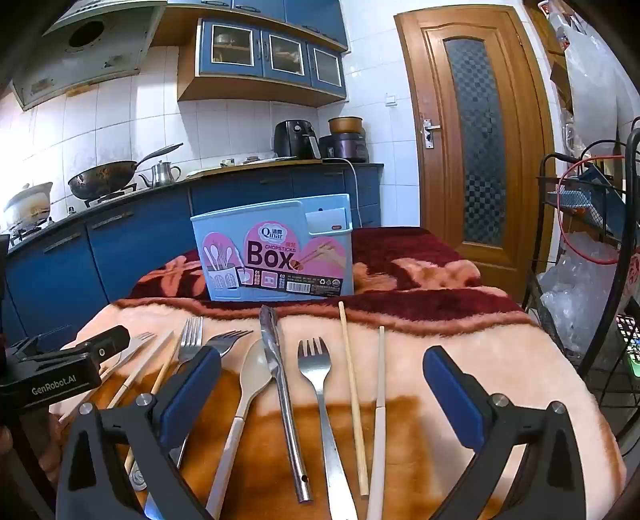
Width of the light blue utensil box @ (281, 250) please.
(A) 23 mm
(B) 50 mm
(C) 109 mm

C

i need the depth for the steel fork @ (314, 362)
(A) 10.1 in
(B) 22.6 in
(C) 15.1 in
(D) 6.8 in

D

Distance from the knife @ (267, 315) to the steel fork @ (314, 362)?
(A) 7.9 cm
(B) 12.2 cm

A

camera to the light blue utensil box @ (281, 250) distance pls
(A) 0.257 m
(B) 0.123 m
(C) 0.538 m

A

